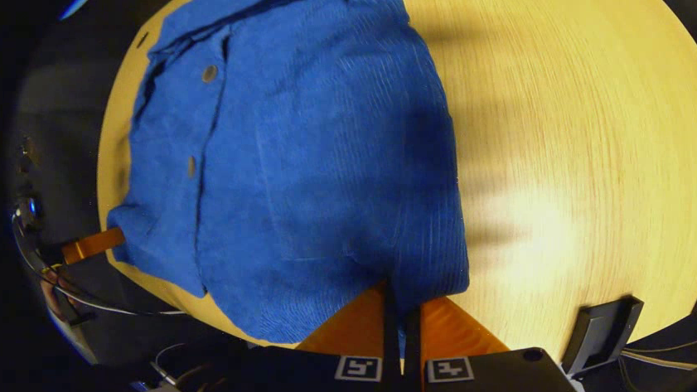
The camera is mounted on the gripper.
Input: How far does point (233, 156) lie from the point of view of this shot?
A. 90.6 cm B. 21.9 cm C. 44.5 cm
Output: B. 21.9 cm
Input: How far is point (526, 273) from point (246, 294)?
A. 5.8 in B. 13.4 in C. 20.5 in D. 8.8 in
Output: D. 8.8 in
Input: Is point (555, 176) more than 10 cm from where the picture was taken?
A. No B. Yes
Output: B. Yes
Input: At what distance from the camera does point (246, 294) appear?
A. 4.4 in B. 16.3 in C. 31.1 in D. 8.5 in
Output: D. 8.5 in
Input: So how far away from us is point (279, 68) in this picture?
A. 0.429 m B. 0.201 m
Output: B. 0.201 m
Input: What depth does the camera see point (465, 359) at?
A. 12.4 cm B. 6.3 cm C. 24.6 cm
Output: B. 6.3 cm
